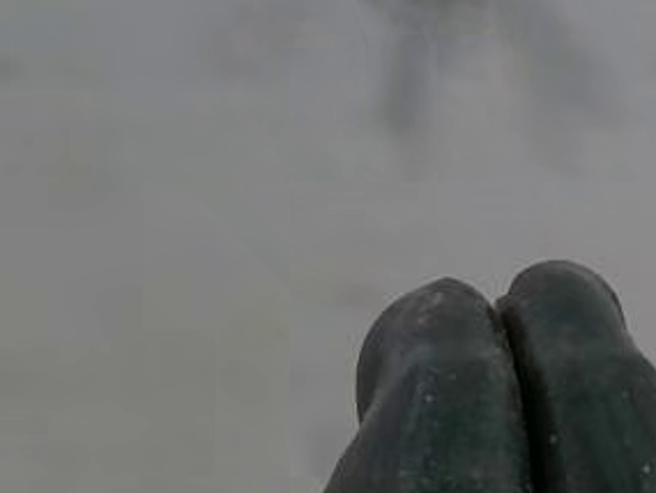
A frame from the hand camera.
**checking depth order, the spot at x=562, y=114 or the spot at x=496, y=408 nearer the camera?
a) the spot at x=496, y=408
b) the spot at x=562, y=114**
a) the spot at x=496, y=408

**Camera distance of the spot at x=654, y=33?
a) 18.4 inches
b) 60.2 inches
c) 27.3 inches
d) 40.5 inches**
a) 18.4 inches

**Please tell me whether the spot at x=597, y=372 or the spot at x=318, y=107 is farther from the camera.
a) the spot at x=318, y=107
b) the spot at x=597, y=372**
a) the spot at x=318, y=107

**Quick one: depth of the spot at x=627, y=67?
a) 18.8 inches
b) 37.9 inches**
a) 18.8 inches

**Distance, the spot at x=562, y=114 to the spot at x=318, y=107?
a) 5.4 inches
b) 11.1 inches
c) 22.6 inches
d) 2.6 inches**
a) 5.4 inches

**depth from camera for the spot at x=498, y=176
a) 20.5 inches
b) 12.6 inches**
a) 20.5 inches

